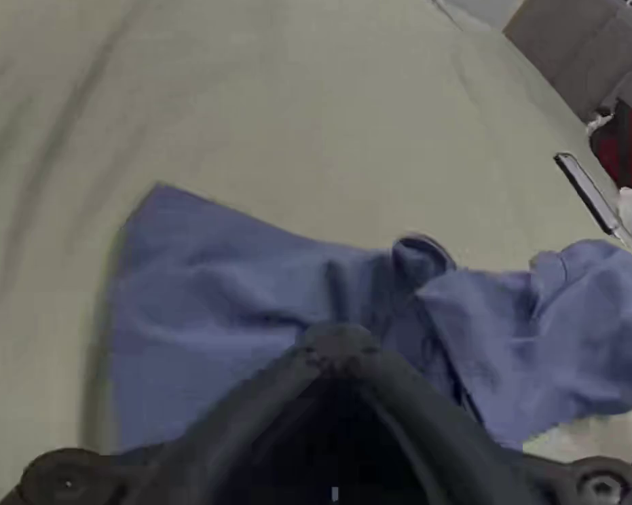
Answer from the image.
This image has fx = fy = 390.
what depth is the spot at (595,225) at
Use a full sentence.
Relative to the camera, the spot at (595,225) sits at a depth of 0.48 metres.
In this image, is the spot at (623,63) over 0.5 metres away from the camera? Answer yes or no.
Yes.
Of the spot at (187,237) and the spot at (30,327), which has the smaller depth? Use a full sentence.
Between the spot at (187,237) and the spot at (30,327), the lens is nearest to the spot at (30,327).
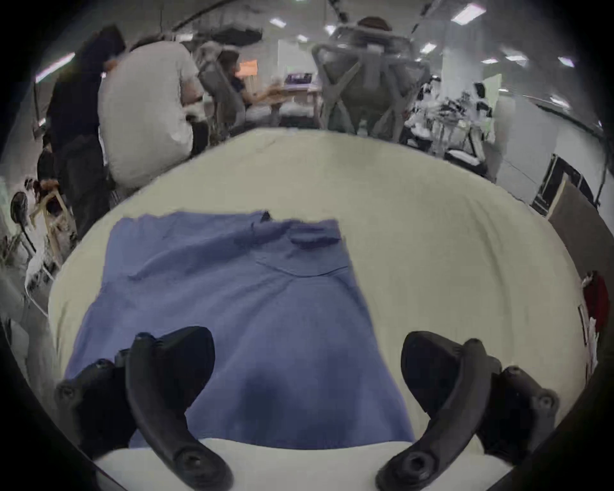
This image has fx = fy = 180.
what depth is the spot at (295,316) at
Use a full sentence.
Relative to the camera, the spot at (295,316) sits at a depth of 0.16 metres.
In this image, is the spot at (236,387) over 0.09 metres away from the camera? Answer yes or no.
Yes.
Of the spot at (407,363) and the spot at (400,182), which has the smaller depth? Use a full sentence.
Between the spot at (407,363) and the spot at (400,182), the lens is nearest to the spot at (407,363).
